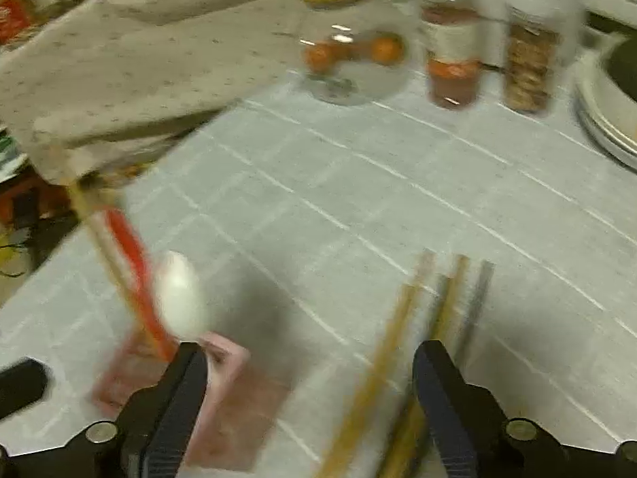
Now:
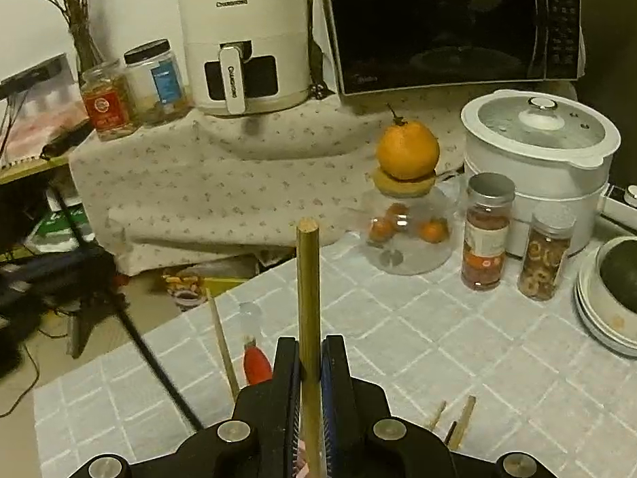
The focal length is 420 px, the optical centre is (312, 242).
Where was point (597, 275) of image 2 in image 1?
[603, 76]
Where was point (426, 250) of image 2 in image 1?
[381, 74]
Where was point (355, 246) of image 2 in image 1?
[295, 83]
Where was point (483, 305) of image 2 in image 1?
[463, 126]
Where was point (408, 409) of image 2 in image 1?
[384, 270]
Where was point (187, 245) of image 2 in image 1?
[120, 134]
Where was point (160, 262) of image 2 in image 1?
[97, 162]
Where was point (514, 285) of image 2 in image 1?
[498, 100]
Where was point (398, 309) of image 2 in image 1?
[355, 143]
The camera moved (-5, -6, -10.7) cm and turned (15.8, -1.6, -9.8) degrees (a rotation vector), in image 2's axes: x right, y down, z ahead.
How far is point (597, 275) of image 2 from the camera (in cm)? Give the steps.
Same point in image 1: (603, 76)
Lens distortion: too large to triangulate
Depth by eye ≈ 41.6 cm
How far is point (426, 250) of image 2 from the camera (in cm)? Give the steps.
Same point in image 1: (381, 74)
Lens distortion: too large to triangulate
Depth by eye ≈ 57.3 cm
